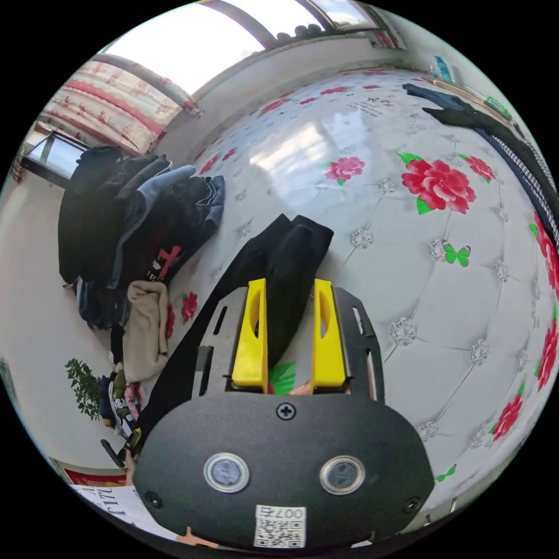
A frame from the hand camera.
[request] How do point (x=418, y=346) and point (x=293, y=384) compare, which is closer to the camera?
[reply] Point (x=418, y=346) is the nearer one.
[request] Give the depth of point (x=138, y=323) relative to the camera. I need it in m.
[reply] About 0.456 meters from the camera.
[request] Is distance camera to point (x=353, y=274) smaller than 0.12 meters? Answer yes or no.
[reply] No.
